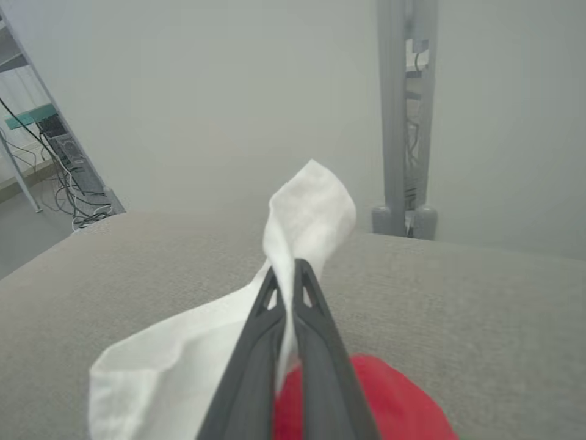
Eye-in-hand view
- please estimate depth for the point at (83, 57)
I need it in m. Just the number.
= 0.735
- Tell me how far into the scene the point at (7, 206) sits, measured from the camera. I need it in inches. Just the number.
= 76.9
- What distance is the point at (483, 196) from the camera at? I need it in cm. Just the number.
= 49.9
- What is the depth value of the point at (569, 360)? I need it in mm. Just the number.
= 167
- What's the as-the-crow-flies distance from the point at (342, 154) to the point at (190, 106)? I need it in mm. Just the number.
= 355
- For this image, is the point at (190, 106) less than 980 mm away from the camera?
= yes
